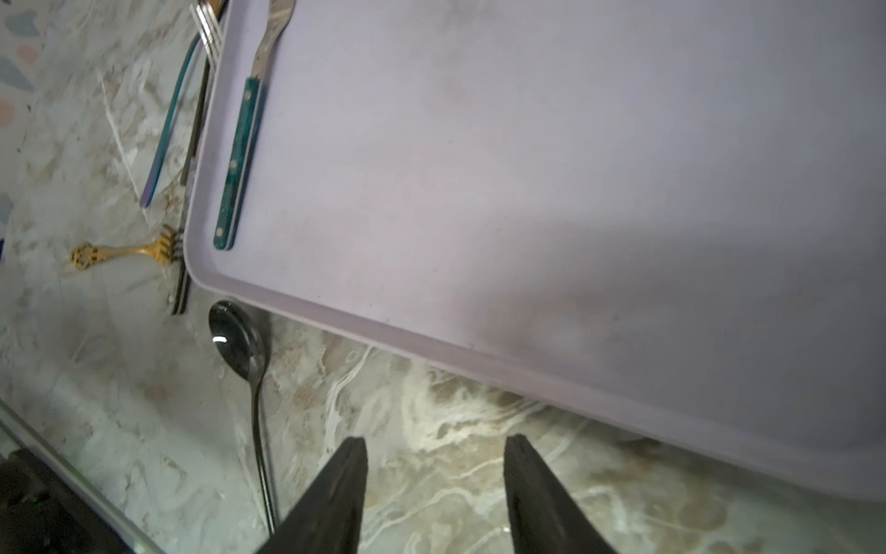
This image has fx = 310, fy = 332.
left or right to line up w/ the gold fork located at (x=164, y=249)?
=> Left
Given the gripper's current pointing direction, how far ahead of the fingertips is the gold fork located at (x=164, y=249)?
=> 0.171 m
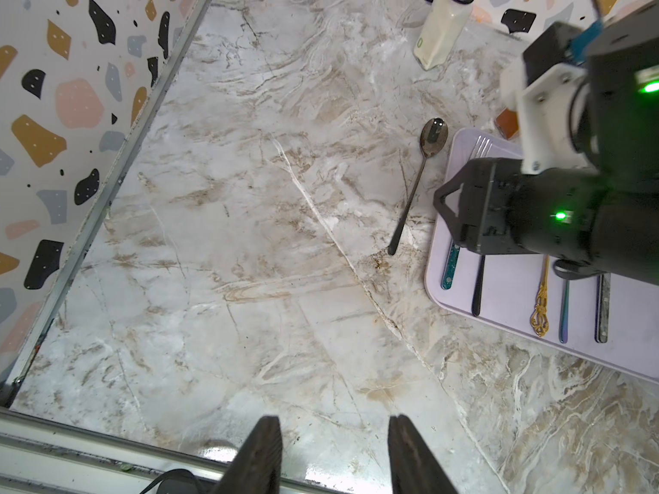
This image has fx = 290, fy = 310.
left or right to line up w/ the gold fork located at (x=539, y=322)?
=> Right
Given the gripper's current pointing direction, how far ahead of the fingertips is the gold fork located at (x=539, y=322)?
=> 0.249 m
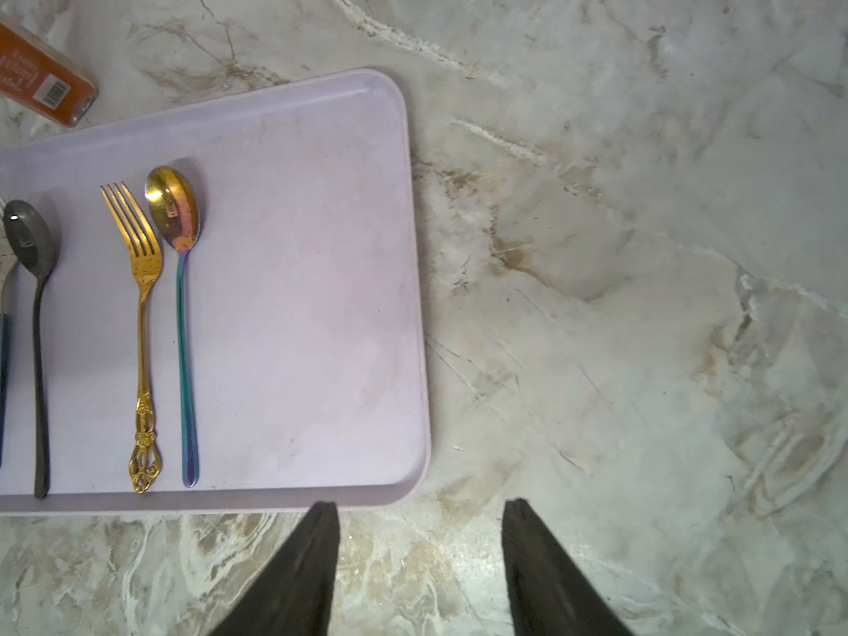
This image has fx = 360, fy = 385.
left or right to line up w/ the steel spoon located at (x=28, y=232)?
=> Left
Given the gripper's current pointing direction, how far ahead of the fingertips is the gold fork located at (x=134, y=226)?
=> 0.202 m
